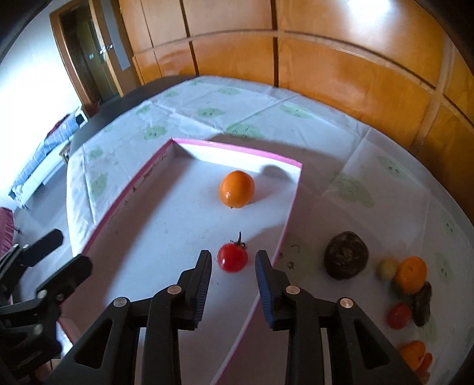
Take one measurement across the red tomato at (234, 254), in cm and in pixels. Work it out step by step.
True size ≈ 2.9 cm
Edges: (220, 267), (246, 245)
Size in pixels = √((246 - 220)² + (267 - 245)²) = 34 px
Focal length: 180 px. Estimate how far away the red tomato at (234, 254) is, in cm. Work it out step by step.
Depth = focal length × true size / size in pixels = 180 × 2.9 / 34 = 15.4 cm
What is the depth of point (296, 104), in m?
0.32
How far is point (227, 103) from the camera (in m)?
0.34
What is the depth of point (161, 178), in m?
0.23
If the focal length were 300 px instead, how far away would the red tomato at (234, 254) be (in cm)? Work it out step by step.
Depth = focal length × true size / size in pixels = 300 × 2.9 / 34 = 25.6 cm
